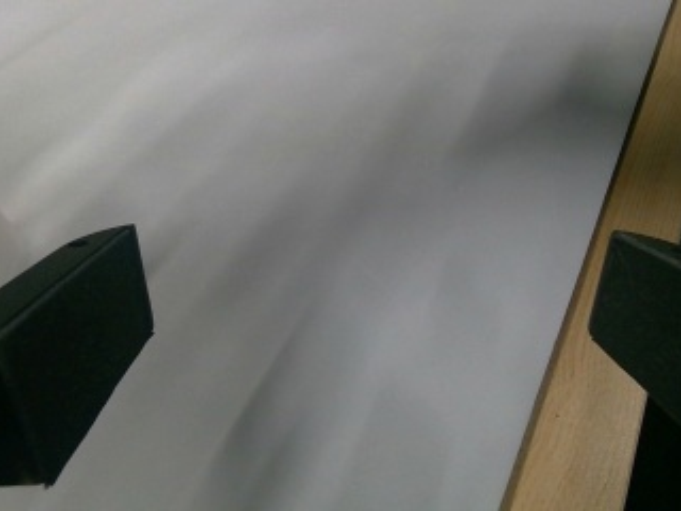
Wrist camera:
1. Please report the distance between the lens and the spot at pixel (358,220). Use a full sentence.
Along the camera's viewing axis, the spot at pixel (358,220) is 6.7 inches out.
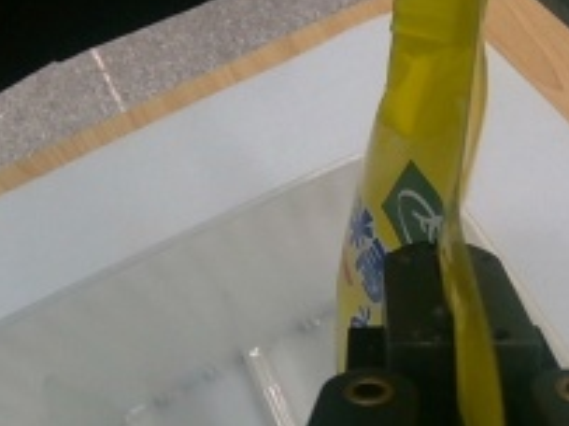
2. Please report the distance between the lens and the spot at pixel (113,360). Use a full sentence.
Along the camera's viewing axis, the spot at pixel (113,360) is 10.4 inches out.
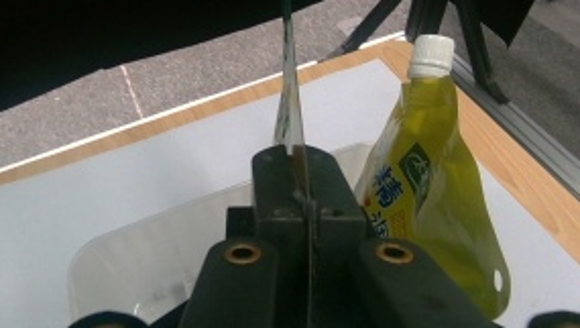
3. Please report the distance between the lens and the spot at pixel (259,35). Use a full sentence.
Along the camera's viewing axis, the spot at pixel (259,35) is 63.1 inches out.
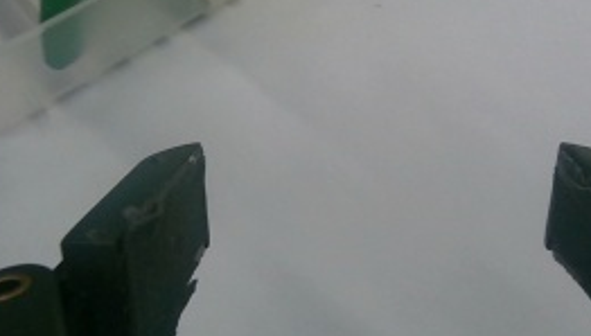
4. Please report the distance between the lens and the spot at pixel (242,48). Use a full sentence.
Along the camera's viewing axis, the spot at pixel (242,48) is 10.8 inches out.
